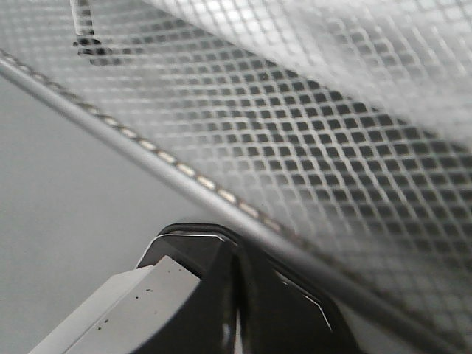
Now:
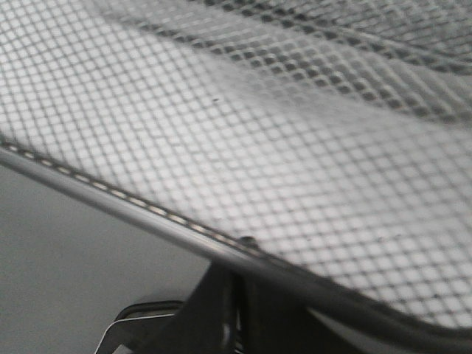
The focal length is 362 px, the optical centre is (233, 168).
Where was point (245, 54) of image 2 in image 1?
out of view
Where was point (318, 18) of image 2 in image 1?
out of view
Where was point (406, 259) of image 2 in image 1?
out of view
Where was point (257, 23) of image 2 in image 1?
out of view
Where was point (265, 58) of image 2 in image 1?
out of view
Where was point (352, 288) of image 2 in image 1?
out of view
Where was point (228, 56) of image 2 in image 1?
out of view
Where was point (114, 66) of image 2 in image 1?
out of view
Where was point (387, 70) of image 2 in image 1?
out of view
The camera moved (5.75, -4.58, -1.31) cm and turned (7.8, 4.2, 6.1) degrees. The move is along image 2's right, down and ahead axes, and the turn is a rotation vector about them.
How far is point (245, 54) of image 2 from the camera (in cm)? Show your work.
Match in image 1: out of view, so can't triangulate
Depth by eye ≈ 18.9 cm
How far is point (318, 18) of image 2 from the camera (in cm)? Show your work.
Match in image 1: out of view, so can't triangulate
Depth by eye ≈ 18.7 cm
